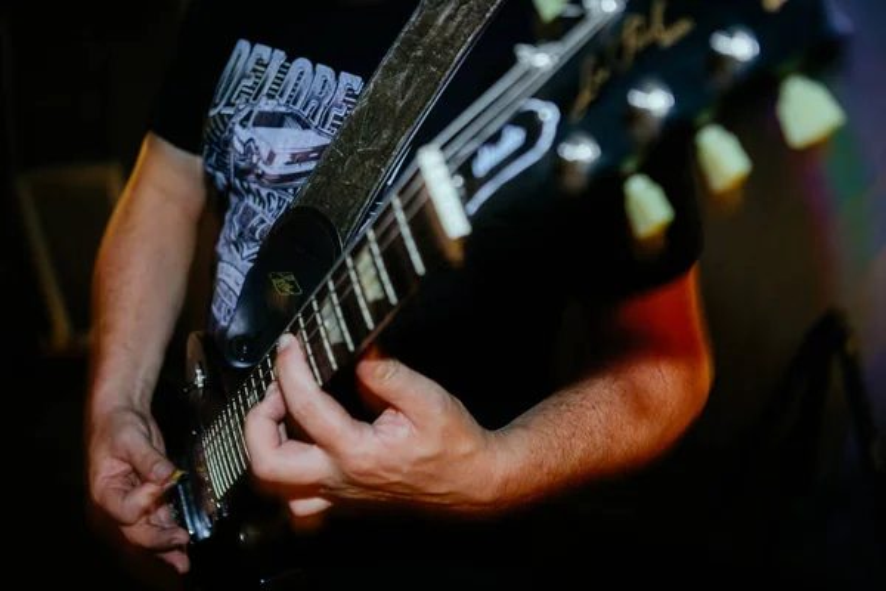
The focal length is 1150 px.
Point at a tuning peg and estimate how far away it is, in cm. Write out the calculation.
Location: (647, 213)
Edge pixels: (640, 175), (654, 253)
Size in the image = sqrt((654 - 640)^2 + (253 - 175)^2) = 79 px
Real size ≈ 2.2 cm
Depth = focal length * real size / size in the image = 1150 * 2.2 / 79 = 32.0 cm
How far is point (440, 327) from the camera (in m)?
0.469
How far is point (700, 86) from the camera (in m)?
0.313
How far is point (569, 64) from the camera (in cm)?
33.0
